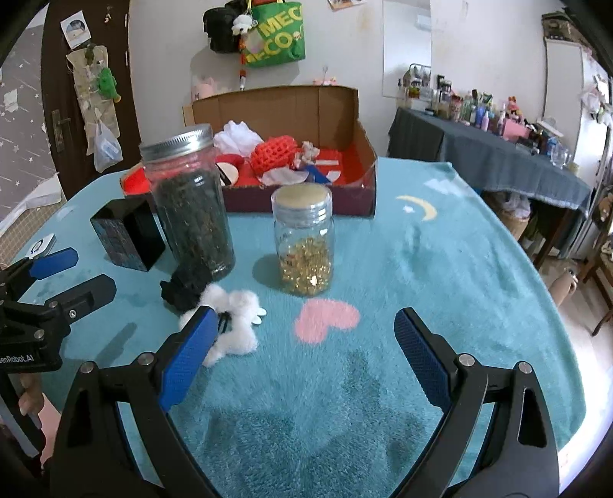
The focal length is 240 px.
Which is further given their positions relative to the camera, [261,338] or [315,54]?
[315,54]

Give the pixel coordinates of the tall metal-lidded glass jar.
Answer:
(191, 207)

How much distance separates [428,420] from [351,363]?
2.61 inches

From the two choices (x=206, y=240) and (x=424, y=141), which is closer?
(x=206, y=240)

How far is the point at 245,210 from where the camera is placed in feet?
0.921

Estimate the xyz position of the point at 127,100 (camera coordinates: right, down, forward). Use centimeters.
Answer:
(-130.0, -105.6, 111.5)

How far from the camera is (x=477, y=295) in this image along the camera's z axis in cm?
16.9

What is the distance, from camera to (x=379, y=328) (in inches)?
6.19

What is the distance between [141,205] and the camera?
19.0 centimetres

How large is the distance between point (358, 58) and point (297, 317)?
1407 millimetres

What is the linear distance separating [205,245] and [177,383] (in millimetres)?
125

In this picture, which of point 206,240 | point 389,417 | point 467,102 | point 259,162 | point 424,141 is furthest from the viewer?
point 467,102

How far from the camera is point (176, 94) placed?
46.97 inches

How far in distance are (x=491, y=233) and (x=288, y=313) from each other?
0.903ft

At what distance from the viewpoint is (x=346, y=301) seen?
0.178 meters

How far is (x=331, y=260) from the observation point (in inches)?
7.13

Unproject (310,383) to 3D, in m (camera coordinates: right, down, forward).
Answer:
(0.004, 0.086, 0.128)

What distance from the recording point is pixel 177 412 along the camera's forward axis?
0.348 ft
